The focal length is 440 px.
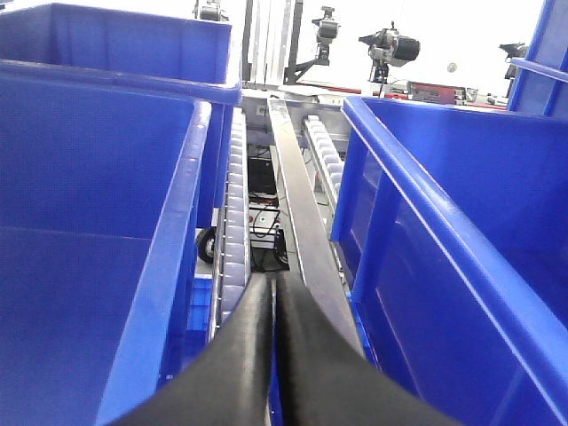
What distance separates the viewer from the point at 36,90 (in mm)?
391

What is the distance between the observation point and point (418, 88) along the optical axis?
195.6 centimetres

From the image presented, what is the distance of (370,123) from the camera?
385mm

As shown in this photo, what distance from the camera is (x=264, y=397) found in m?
0.063

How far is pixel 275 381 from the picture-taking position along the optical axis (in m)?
0.102

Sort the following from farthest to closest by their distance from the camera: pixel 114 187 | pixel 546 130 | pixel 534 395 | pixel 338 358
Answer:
pixel 546 130, pixel 114 187, pixel 534 395, pixel 338 358

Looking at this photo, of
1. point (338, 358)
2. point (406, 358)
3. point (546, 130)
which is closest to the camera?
point (338, 358)

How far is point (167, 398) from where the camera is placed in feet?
0.206

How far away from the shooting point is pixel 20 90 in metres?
0.390

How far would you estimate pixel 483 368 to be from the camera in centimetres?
22.7

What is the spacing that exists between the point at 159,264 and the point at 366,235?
271 millimetres

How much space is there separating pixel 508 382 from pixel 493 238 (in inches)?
14.67

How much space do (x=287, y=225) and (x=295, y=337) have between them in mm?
470

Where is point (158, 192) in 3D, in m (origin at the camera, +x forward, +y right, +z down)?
(0.440, -0.116, -0.002)

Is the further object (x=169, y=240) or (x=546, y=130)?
(x=546, y=130)

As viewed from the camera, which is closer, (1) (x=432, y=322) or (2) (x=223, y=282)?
(1) (x=432, y=322)

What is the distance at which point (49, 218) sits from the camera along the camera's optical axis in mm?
447

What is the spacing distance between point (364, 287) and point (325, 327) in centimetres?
33.1

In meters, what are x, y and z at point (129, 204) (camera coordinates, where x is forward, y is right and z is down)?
(0.444, -0.146, 0.011)

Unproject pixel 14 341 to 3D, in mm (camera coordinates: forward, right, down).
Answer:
(330, -194, 110)

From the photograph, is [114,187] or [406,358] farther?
[114,187]

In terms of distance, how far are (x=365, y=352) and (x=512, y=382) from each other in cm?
19.3

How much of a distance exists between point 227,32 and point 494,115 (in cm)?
54.3
